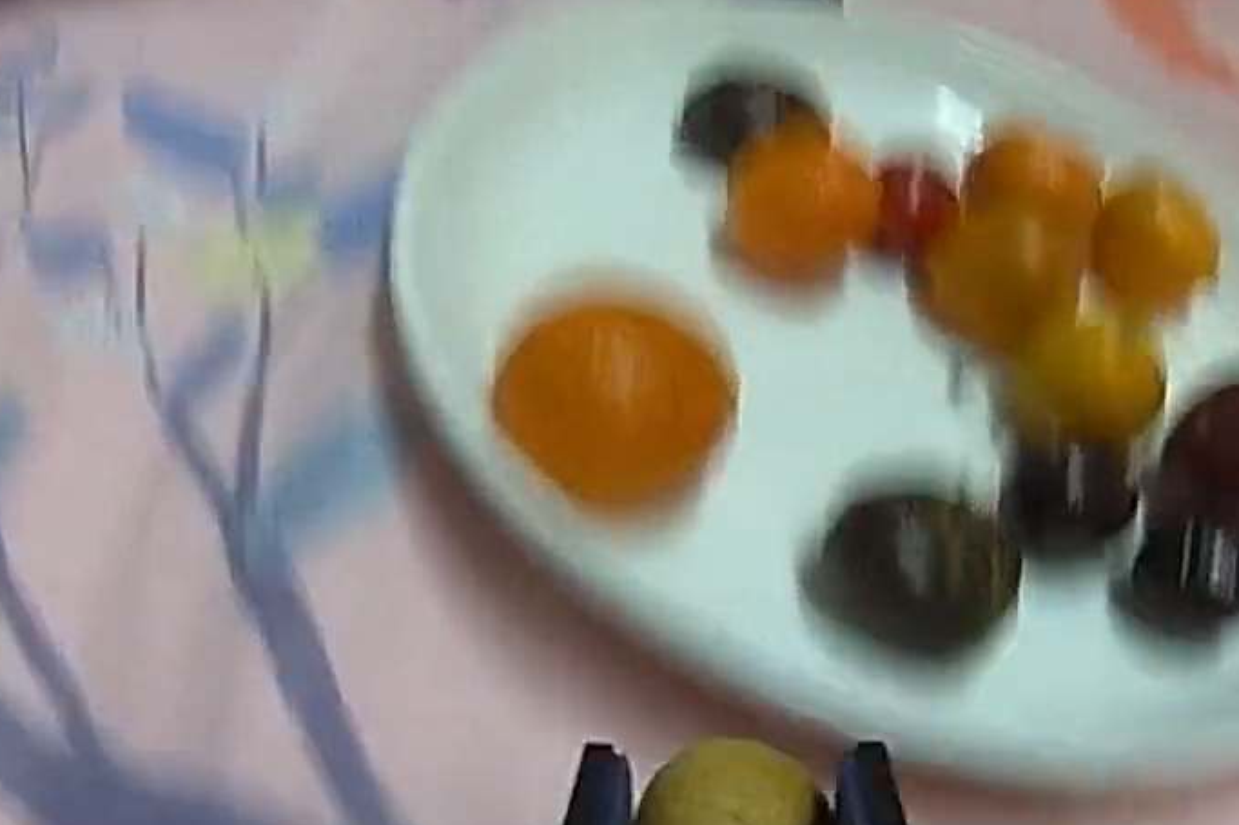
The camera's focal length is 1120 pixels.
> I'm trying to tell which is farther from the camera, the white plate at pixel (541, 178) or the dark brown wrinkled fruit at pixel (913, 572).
the white plate
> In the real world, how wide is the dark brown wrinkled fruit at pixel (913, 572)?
~0.037 m
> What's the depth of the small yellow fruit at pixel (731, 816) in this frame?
~0.117 m
